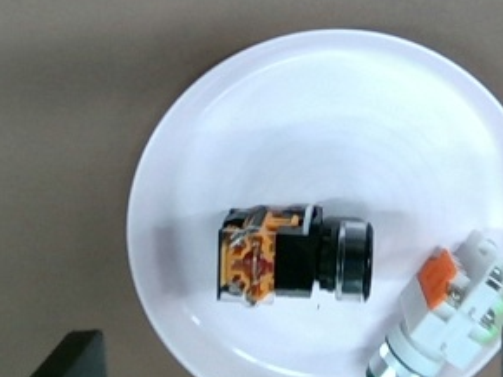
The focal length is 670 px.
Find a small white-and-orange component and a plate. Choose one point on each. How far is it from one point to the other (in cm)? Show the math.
Small white-and-orange component: pixel (448, 318), depth ≈ 28.7 cm
Plate: pixel (325, 112), depth ≈ 30.4 cm
Gap in the image plane ≈ 10.3 cm
Depth gap = 30.4 - 28.7 = 1.7 cm
Distance = sqrt(gap in the image plane^2 + depth gap^2) = sqrt(10.3^2 + 1.7^2) = 10.4 cm
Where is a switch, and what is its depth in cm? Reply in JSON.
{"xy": [288, 256], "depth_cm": 28.5}
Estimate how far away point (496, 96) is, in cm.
30.8
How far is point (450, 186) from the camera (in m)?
0.312
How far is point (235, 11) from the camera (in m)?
0.297
